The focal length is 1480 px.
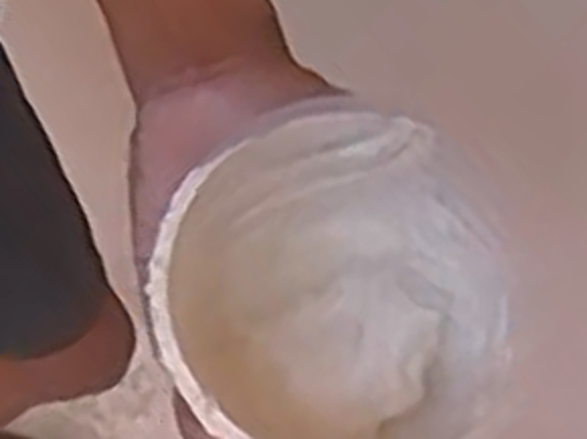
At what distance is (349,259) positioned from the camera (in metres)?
0.477

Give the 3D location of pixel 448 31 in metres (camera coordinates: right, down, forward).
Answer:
(0.089, -0.109, 0.870)

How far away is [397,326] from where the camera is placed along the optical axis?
0.457 metres

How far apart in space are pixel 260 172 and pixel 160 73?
7.1 cm

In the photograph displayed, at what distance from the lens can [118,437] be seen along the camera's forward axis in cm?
121.5

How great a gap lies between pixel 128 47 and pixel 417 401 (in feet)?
0.488

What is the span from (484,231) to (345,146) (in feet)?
0.164

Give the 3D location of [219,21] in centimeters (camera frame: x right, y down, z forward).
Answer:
(-2.4, -6.4, 47.3)

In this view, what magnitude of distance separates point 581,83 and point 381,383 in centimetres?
42.6

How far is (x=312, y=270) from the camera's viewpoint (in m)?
0.483

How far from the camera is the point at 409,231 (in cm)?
48.0

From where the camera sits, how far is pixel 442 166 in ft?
1.430

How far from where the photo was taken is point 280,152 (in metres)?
0.427

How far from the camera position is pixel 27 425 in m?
1.197

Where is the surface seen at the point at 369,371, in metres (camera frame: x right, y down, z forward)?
(0.023, 0.046, 0.451)

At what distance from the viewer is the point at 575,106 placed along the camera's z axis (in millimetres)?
846
